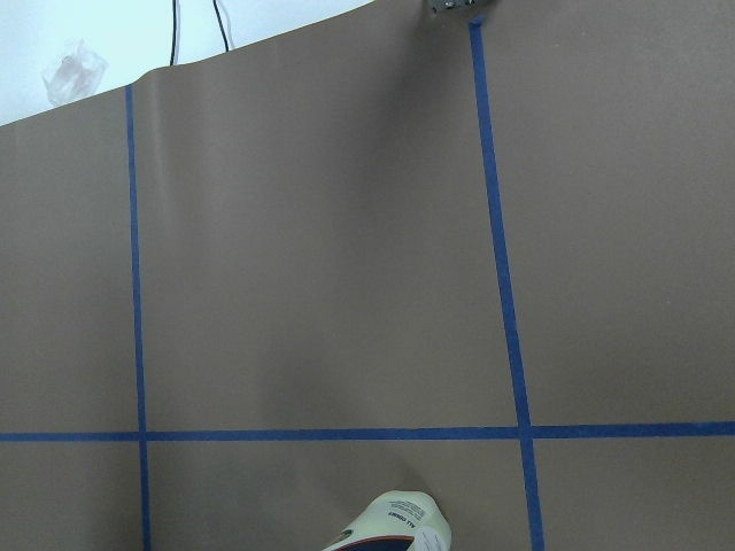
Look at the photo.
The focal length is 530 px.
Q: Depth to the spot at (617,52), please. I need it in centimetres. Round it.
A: 42cm
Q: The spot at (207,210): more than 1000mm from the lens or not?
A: no
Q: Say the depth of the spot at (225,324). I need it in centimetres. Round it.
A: 54cm
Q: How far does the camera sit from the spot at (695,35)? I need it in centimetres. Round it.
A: 40cm
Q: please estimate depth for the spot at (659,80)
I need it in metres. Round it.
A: 0.41m
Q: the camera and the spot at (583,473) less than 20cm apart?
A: no
